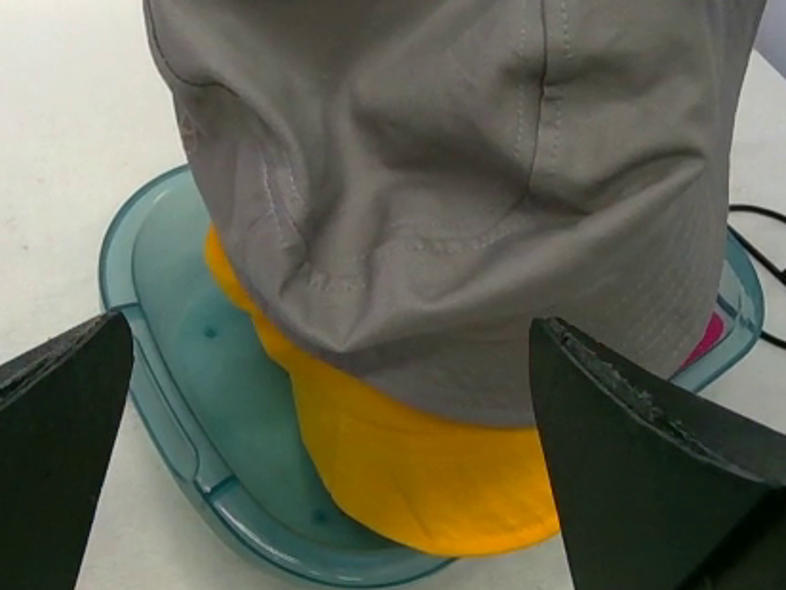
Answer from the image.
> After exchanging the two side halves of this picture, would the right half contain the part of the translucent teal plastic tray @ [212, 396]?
yes
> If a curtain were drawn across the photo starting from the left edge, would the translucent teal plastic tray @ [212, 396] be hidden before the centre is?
yes
